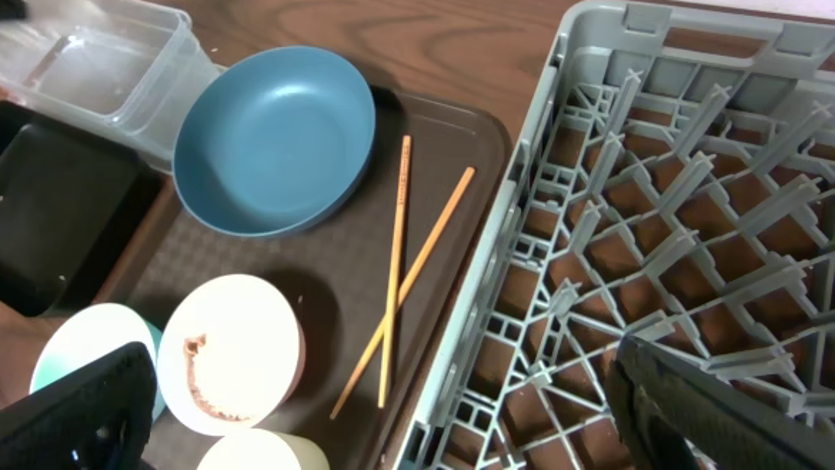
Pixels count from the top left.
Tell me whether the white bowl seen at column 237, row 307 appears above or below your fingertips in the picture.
above
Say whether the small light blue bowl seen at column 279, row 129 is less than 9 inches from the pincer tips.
no
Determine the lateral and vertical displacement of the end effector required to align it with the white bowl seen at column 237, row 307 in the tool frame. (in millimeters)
120 millimeters to the left / 171 millimeters down
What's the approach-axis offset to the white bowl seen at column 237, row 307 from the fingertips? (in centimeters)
approx. 25.7 centimeters
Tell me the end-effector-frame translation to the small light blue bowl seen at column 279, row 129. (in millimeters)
102 millimeters to the left / 53 millimeters down / 403 millimeters forward
